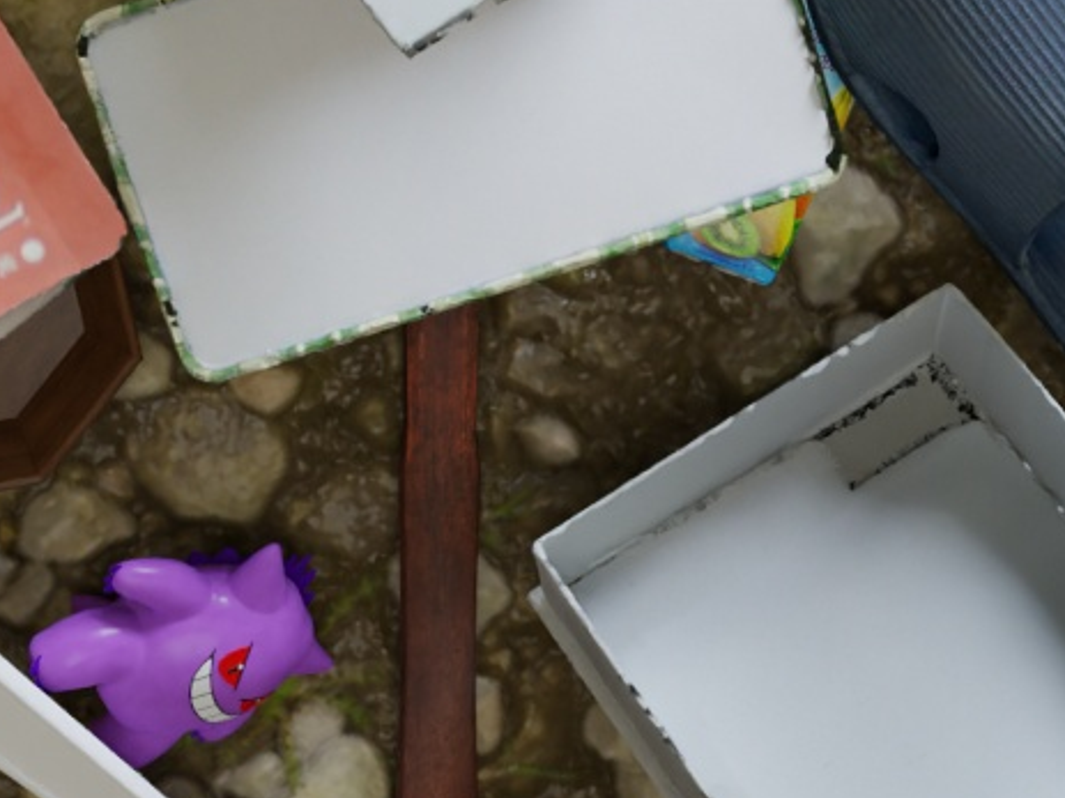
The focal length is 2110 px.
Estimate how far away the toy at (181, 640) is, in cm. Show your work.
Opposite edges: (31, 675), (312, 573)
Real size ≈ 9.7 cm
Apparent size = √((312 − 31)² + (675 − 573)²) = 299 px
Depth = focal length × real size ÷ apparent size = 2110 × 9.7 ÷ 299 = 68.5 cm
